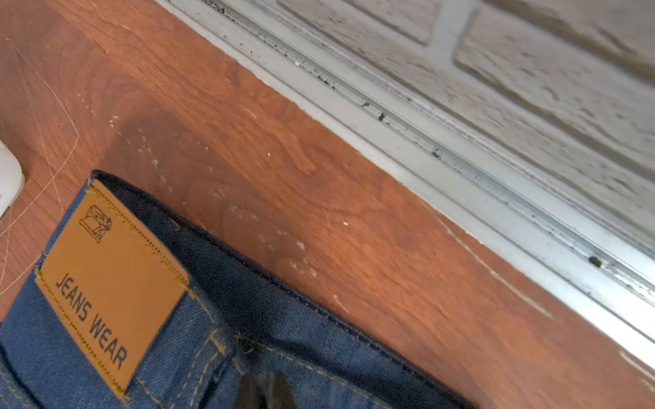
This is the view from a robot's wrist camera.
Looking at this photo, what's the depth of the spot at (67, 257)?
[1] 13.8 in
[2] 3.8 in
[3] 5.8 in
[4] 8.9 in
3
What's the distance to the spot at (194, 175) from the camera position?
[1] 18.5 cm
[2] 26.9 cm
1
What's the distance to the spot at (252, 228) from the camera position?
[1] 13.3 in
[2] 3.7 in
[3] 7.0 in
3
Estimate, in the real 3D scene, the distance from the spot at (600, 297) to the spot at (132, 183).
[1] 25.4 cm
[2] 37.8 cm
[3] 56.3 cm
1
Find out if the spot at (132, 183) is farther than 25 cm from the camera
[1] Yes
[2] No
2
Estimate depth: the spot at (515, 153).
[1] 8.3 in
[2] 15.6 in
1
